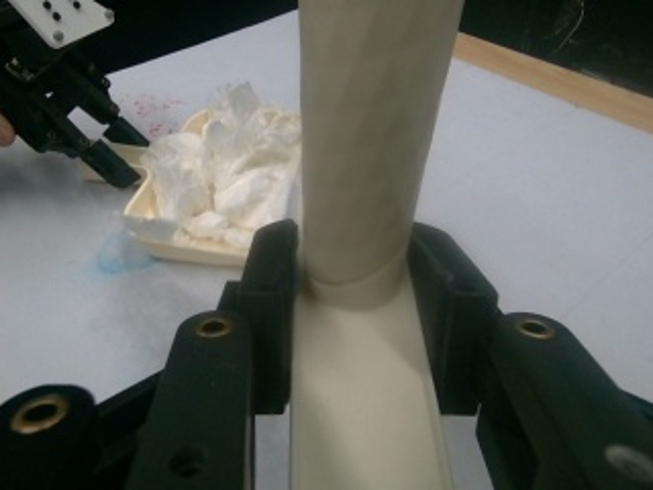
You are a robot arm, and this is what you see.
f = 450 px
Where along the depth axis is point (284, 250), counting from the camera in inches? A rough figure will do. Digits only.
4

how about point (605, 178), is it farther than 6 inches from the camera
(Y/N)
Y

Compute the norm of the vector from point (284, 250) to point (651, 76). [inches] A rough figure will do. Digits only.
76

